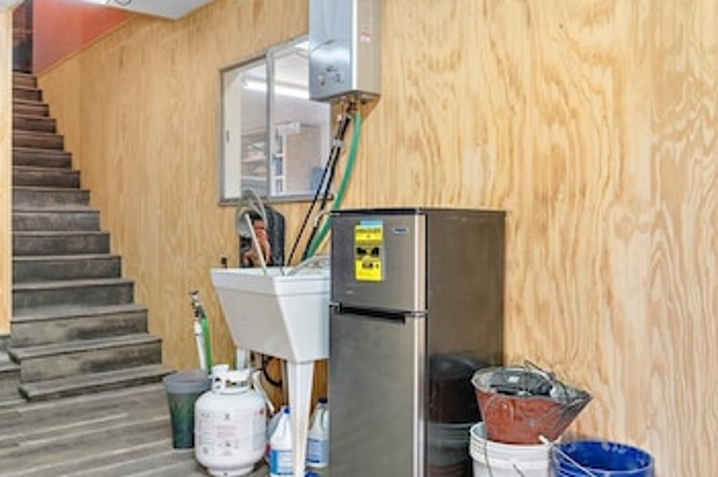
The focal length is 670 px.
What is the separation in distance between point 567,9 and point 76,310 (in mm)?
4227

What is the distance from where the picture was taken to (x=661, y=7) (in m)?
2.17

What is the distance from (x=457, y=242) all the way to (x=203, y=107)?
269 centimetres

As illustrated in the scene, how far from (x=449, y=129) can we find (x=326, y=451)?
1.55 metres

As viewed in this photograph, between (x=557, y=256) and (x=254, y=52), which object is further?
(x=254, y=52)

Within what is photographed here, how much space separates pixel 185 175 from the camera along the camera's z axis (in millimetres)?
4778

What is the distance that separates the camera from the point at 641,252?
7.31 ft

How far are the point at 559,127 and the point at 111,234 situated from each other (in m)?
4.50

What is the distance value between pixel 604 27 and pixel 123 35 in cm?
443

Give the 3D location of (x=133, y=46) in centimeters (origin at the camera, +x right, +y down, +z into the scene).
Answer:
(-182, -156, 544)

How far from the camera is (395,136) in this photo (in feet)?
10.3

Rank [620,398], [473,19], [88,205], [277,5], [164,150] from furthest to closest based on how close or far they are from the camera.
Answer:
1. [88,205]
2. [164,150]
3. [277,5]
4. [473,19]
5. [620,398]

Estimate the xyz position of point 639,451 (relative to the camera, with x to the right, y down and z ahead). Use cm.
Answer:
(93, 70, 219)

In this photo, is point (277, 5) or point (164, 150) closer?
point (277, 5)

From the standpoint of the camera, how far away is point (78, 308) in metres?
5.24

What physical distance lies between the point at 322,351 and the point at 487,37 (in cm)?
151

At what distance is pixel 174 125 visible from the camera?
489 cm

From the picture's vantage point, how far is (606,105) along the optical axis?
7.61 feet

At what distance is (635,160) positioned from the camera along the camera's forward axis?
7.36 feet

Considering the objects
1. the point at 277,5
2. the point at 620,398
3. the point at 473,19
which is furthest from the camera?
the point at 277,5

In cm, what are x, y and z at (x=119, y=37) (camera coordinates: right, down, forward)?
(-202, -170, 567)

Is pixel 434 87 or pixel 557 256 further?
pixel 434 87

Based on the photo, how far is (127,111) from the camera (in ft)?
18.2
